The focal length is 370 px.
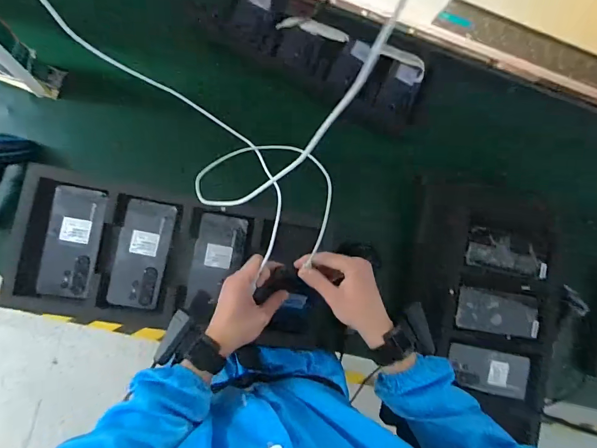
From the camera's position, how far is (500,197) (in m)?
0.68

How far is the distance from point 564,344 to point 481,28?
28.17 inches

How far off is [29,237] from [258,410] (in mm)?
432

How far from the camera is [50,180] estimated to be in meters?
0.56

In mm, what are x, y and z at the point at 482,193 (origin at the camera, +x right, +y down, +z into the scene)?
(340, -56, 686)

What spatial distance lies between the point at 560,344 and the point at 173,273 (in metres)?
0.75

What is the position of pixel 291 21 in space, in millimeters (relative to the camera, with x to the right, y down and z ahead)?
(-6, -176, 323)

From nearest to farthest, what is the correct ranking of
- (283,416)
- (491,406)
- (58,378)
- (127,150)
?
(283,416)
(491,406)
(127,150)
(58,378)

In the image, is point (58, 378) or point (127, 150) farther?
point (58, 378)

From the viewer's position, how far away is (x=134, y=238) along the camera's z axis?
0.59m

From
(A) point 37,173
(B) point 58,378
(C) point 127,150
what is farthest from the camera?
(B) point 58,378

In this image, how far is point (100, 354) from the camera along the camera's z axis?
1310mm

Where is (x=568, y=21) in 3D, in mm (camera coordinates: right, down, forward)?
(339, -253, 466)

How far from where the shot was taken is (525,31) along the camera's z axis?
27.5cm

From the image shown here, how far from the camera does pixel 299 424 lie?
0.39 meters

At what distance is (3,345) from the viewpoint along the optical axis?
4.231ft

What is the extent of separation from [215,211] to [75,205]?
0.697 ft

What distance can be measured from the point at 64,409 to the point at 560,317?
4.900 ft

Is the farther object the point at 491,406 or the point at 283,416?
the point at 491,406

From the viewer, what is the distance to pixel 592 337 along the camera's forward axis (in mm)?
756

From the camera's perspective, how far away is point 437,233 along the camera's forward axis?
667 millimetres

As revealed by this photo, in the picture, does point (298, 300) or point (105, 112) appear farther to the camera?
point (105, 112)

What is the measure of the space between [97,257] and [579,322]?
2.989 ft
